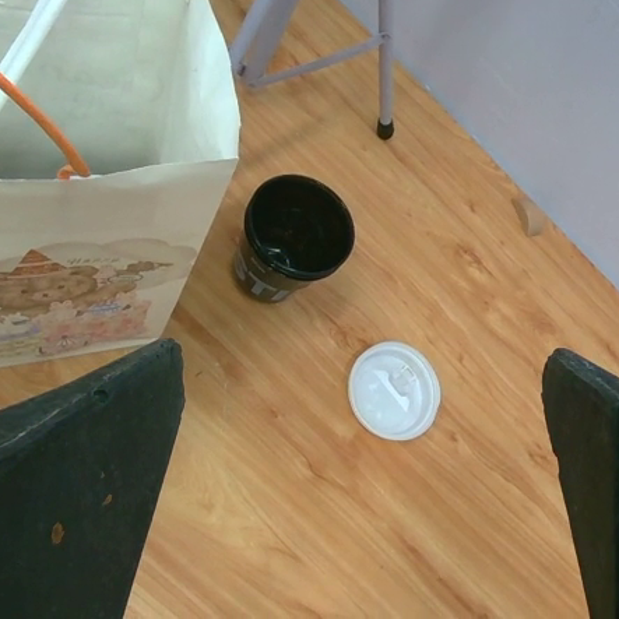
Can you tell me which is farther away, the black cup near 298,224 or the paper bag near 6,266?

The black cup is farther.

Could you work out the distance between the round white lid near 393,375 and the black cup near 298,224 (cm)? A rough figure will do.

approx 17 cm

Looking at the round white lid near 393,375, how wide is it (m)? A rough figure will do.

I'd put it at 0.09 m.

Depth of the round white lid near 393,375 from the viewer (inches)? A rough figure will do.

I'd say 23 in.

